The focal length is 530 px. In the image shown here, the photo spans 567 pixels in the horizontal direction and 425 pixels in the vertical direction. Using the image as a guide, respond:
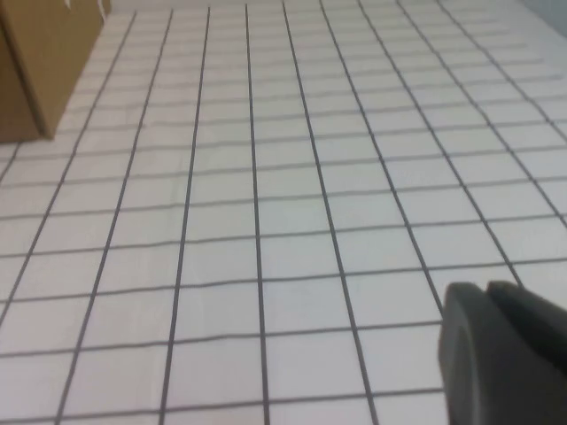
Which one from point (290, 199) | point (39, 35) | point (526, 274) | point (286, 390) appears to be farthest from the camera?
point (39, 35)

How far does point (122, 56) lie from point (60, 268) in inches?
12.84

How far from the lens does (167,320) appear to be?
0.29 meters

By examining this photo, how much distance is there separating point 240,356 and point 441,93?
1.043 feet

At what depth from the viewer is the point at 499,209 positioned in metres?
0.35

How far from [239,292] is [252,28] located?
1.363 feet

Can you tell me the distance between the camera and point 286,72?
526mm

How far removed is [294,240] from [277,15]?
1.351ft

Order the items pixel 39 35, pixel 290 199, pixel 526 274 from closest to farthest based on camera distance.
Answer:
pixel 526 274
pixel 290 199
pixel 39 35

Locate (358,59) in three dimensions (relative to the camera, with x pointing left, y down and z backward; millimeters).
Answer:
(-82, -160, -540)

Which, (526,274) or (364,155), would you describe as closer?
(526,274)

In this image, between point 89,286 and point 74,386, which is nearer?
point 74,386

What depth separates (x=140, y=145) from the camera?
1.413ft

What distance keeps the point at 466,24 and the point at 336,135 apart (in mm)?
273

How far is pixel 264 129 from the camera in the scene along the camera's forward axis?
44.1 centimetres

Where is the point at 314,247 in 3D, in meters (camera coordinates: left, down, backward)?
(-0.024, 0.018, -0.327)

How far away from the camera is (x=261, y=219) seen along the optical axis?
1.153 feet

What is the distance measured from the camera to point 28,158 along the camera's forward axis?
0.42m

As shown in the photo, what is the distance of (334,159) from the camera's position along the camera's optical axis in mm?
401

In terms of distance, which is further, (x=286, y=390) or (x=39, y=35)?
(x=39, y=35)

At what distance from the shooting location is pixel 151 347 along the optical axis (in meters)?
0.28

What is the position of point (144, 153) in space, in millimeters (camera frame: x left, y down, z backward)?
(103, -51, -422)

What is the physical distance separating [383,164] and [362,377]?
184 millimetres
